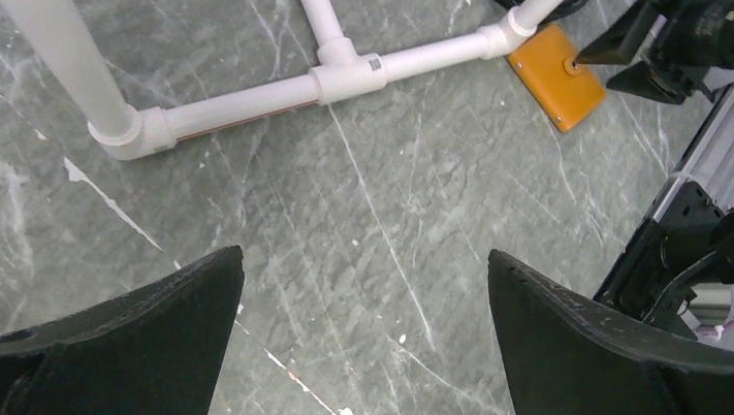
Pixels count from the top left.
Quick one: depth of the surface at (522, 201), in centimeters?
That's 46 cm.
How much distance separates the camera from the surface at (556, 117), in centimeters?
Its depth is about 48 cm.
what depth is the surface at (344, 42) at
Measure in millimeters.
Its depth is about 399 mm.
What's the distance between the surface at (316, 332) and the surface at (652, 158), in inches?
Roughly 18 in in a straight line.
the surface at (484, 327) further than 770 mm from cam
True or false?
false
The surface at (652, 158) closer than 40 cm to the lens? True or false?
false
